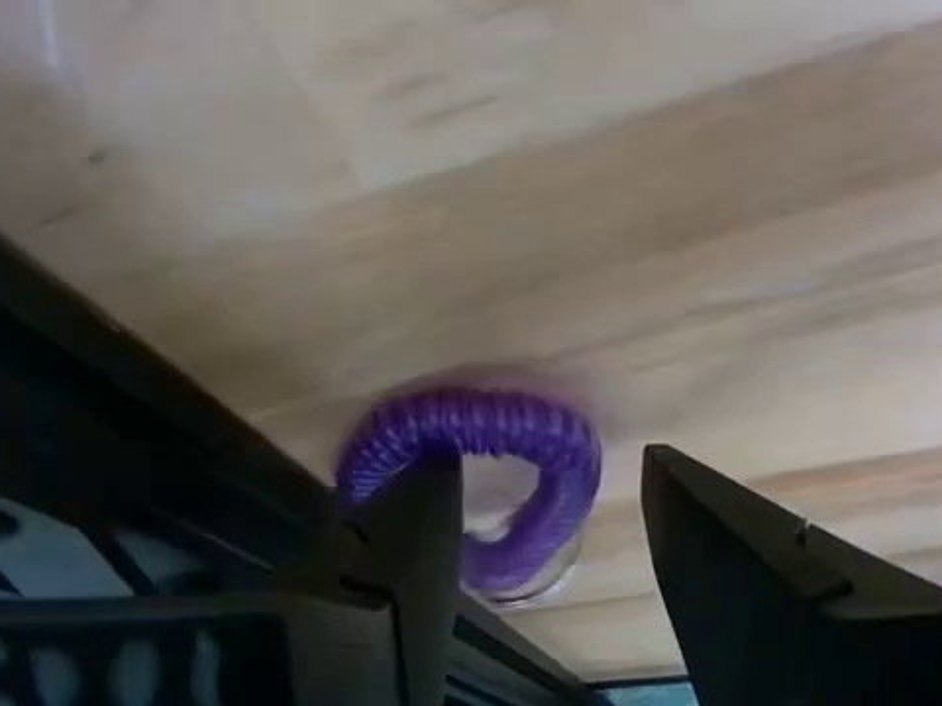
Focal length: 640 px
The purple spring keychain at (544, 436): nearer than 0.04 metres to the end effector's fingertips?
Yes
